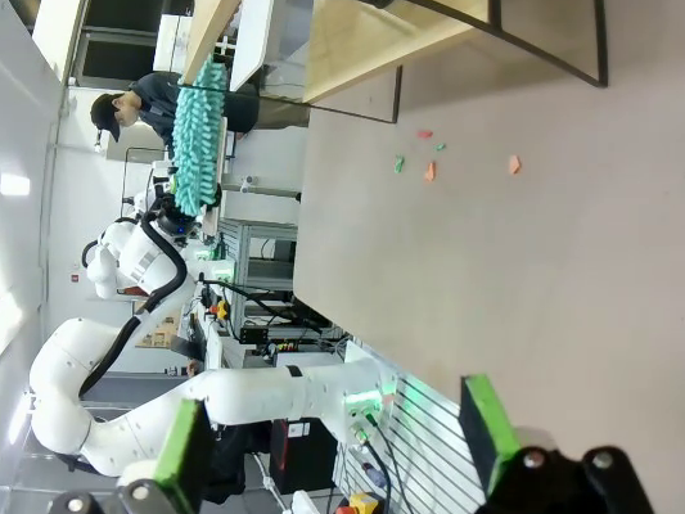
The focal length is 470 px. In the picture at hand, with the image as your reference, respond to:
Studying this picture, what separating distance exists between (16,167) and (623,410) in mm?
5063

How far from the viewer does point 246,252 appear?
2385 mm

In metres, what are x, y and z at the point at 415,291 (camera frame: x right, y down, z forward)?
(0.106, 0.049, 0.666)

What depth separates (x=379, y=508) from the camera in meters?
0.923

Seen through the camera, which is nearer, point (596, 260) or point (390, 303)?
point (596, 260)

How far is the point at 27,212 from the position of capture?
4359mm

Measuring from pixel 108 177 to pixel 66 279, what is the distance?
4.887 feet

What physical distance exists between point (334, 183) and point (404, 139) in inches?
10.35

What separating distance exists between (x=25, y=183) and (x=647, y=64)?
17.648 feet

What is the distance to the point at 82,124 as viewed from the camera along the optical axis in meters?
5.427

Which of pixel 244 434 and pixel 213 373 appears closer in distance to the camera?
pixel 213 373

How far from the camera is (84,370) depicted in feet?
2.679

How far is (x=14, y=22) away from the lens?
3.003 metres

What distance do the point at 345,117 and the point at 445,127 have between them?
33.9 centimetres

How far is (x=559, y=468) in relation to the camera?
0.092 m

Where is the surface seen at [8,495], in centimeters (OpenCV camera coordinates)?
(-291.1, 212.3, 294.1)

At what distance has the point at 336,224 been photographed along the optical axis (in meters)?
0.925

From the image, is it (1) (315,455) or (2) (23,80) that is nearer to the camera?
(1) (315,455)

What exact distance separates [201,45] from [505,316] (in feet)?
1.441

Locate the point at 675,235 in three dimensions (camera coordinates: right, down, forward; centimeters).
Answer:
(27.7, -1.7, 31.7)

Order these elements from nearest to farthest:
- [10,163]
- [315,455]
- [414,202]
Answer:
[414,202], [315,455], [10,163]

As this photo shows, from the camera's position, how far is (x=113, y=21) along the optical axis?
5430 millimetres

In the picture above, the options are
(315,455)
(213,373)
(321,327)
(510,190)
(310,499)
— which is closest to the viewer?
(510,190)
